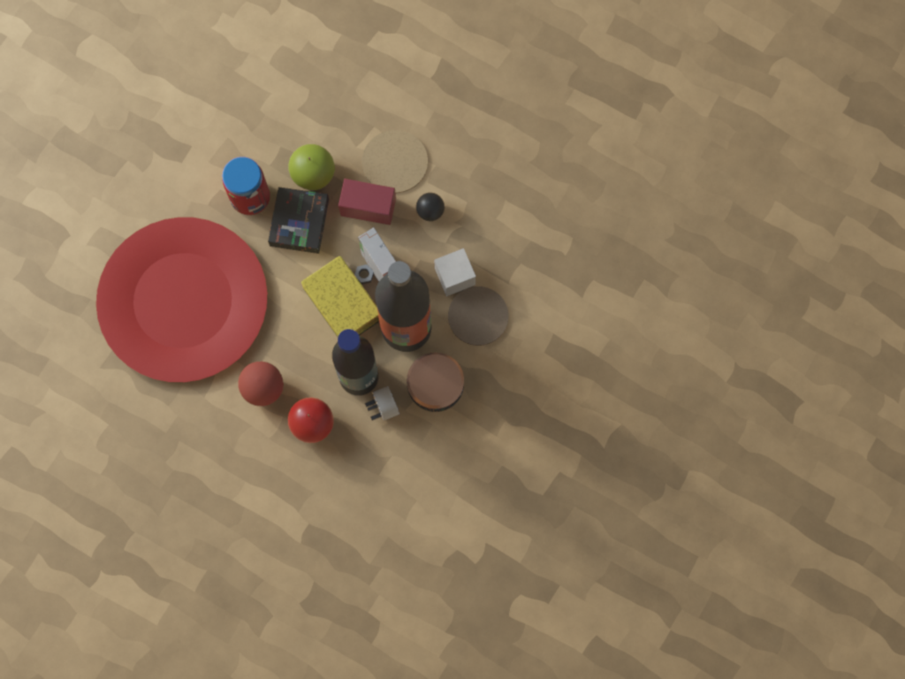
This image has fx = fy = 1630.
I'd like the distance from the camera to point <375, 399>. 2.41 m or so.
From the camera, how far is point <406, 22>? It's about 2.59 m away.
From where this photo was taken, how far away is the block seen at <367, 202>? About 2.46 m.
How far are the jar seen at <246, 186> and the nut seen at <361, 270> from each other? Looks like 0.22 m.
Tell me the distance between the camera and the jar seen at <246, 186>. The depth is 2.41 m.
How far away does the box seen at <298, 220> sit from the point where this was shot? I'd say 2.48 m.
